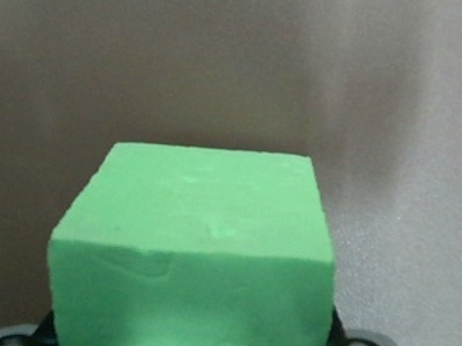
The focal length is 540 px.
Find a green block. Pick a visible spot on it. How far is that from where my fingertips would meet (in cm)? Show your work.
Where the fingertips would meet: at (201, 316), depth: about 16.4 cm
Green block: at (192, 255), depth: about 10.9 cm
Ahead = object depth - fingertip depth = 10.9 - 16.4 = -5.5 cm
Right of the fingertips: about 0.2 cm
Down from the fingertips: about -3.3 cm
Distance = sqrt(ahead^2 + right^2 + down^2) = sqrt((-5.5)^2 + 0.2^2 + (-3.3)^2) = 6.4 cm
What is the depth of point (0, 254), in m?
0.189
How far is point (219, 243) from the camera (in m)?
0.111
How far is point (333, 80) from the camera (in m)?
0.164
